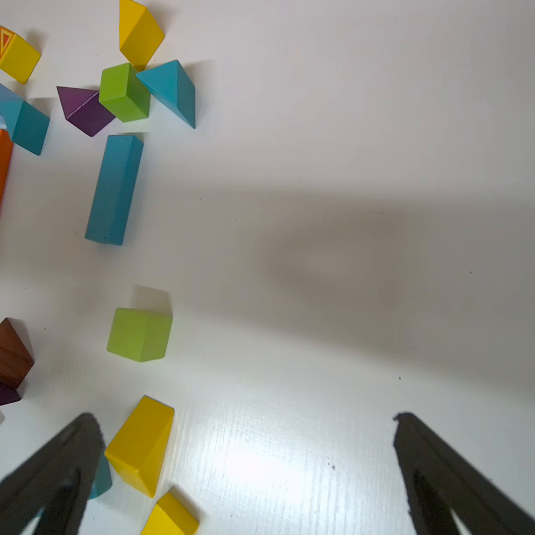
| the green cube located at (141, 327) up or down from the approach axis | Down. |
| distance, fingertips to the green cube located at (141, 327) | 5.1 inches. |
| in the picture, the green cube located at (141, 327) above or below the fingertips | Above. |
